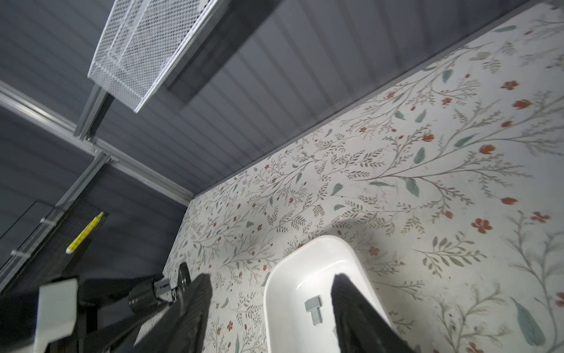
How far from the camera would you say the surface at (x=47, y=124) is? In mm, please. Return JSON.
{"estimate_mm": 674}
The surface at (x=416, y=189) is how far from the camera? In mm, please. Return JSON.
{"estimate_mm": 306}
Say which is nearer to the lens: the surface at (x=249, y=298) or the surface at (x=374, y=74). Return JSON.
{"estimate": "surface at (x=249, y=298)"}
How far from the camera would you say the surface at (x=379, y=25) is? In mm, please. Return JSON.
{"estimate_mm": 407}
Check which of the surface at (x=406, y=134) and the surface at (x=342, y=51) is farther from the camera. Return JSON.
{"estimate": "surface at (x=342, y=51)"}
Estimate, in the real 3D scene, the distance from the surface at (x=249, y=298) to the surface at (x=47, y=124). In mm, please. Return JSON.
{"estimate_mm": 862}
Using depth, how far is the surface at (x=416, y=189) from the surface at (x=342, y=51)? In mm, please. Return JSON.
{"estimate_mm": 324}
